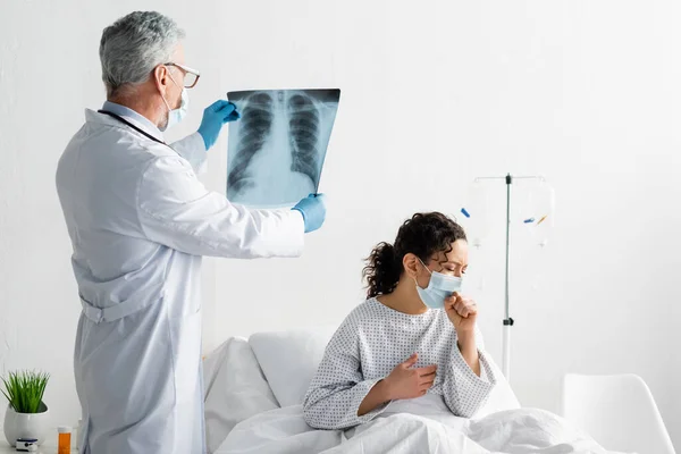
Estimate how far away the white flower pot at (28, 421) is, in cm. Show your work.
Edges: (3, 424), (47, 424)
Actual size ≈ 12.2 cm
Apparent size = 47 − 3 = 44 px
Focal length ≈ 870 px
Distance = focal length × actual size ÷ apparent size = 870 × 12.2 ÷ 44 = 241.2 cm
